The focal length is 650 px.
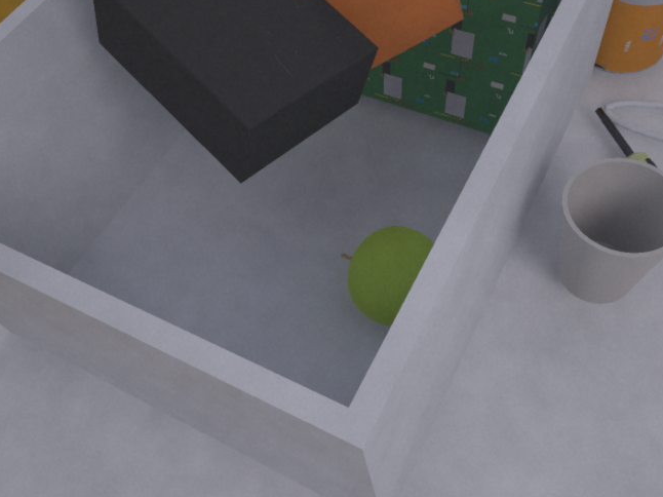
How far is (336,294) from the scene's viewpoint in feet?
1.496

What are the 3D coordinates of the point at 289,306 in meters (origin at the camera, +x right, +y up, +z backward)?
(-0.029, -0.041, -0.455)

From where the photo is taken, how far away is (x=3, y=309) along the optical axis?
0.391 m

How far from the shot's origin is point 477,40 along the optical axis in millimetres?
455

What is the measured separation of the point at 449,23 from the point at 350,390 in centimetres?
23.9

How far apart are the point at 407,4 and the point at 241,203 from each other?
19.9cm

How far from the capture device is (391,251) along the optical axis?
0.394m

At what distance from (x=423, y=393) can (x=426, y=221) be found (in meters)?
0.187

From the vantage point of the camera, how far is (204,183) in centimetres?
52.4

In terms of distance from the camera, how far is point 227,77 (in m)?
0.341

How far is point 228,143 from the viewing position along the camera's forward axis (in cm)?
35.4

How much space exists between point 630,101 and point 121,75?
0.392 meters

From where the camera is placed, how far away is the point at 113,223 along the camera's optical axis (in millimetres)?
513

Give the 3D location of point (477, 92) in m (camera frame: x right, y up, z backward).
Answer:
(0.110, 0.117, -0.486)

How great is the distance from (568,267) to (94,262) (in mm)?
340

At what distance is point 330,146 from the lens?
20.86 inches

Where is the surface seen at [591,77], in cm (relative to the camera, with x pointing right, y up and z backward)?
(21.9, 14.4, -54.1)

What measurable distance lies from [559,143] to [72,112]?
0.358 m
